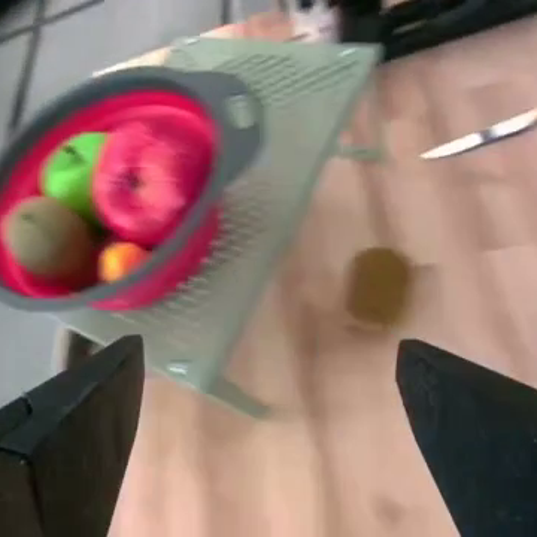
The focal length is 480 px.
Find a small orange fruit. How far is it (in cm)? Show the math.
Position in the image: (123, 254)
Endpoints: (99, 276), (135, 244)
Size in the image = sqrt((135 - 99)^2 + (276 - 244)^2) = 48 px
Actual size: about 3.1 cm
Depth = focal length * actual size / size in the image = 480 * 3.1 / 48 = 31.0 cm
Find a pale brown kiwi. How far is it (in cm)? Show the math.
Position in the image: (46, 233)
Endpoints: (16, 207), (81, 272)
Size in the image = sqrt((81 - 16)^2 + (272 - 207)^2) = 92 px
Actual size: about 5.8 cm
Depth = focal length * actual size / size in the image = 480 * 5.8 / 92 = 30.3 cm
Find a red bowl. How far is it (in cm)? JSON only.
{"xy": [139, 105], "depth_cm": 37.4}
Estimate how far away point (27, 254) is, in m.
0.305
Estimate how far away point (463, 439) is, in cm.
8.2
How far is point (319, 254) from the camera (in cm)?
48.3
